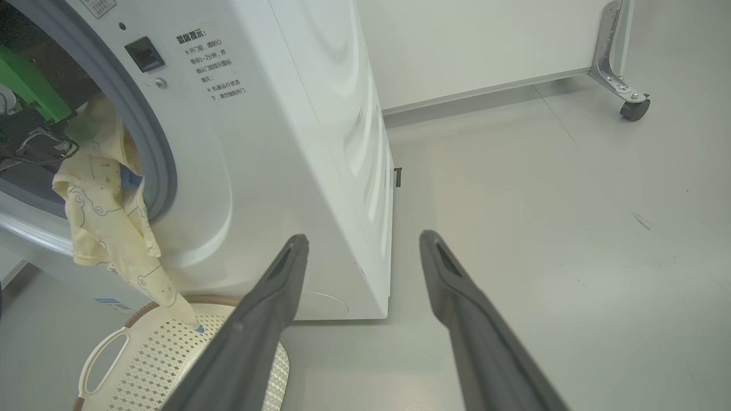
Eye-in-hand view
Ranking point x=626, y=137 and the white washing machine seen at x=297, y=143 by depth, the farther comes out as point x=626, y=137.
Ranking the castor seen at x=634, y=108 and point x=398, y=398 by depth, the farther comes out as the castor seen at x=634, y=108.
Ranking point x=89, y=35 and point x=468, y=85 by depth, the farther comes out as point x=468, y=85.
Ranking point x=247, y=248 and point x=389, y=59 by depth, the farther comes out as point x=389, y=59.
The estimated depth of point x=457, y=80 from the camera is 77.7 centimetres.
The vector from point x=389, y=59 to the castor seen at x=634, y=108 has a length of 62.1 centimetres.
